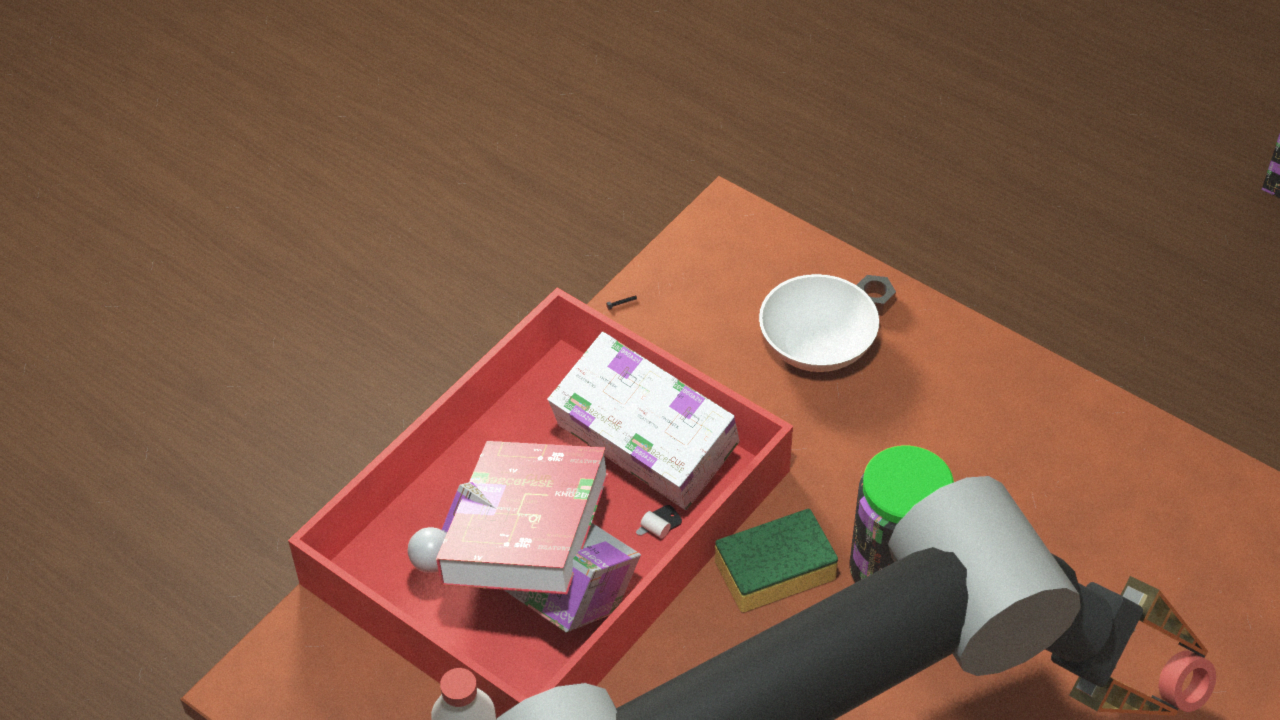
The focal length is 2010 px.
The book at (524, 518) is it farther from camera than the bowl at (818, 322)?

No.

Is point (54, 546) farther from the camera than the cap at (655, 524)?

Yes.

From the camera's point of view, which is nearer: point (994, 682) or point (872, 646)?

point (872, 646)

